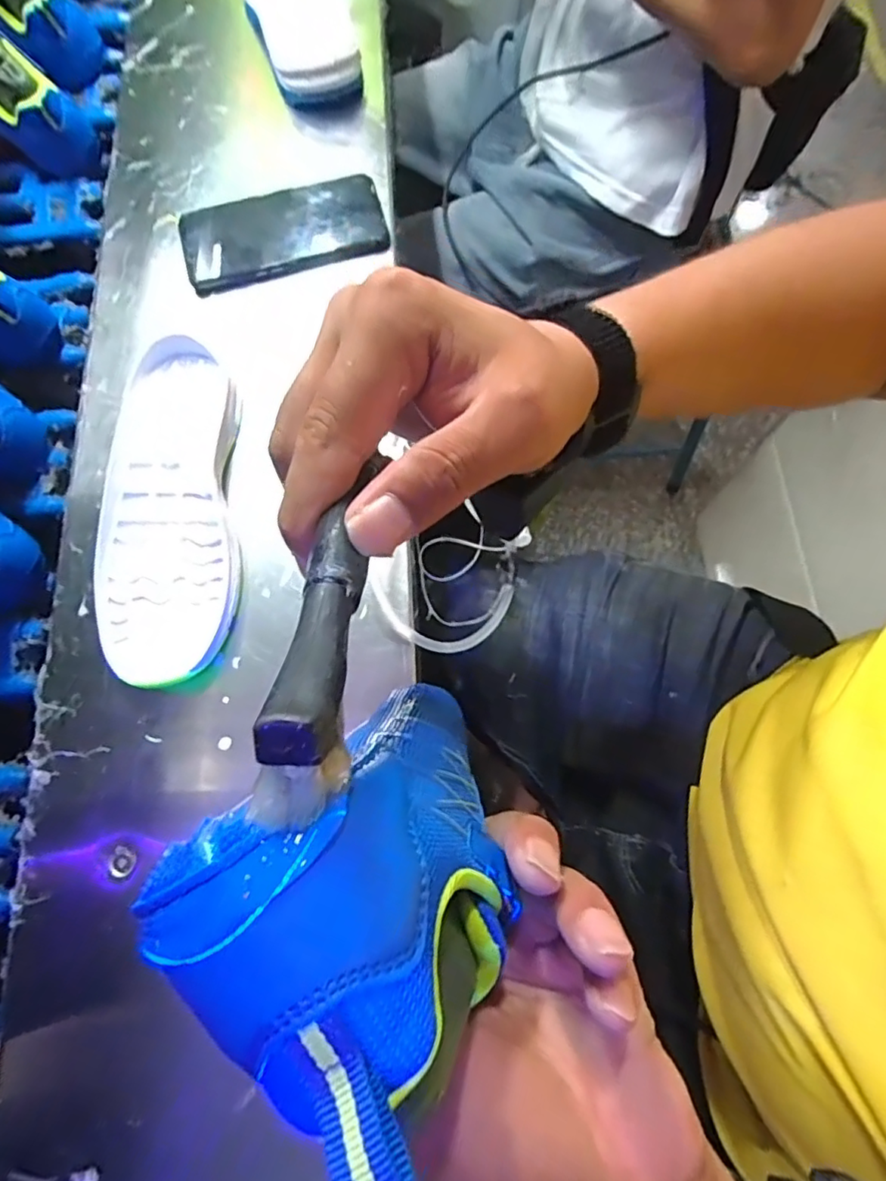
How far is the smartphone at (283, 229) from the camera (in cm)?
45.8
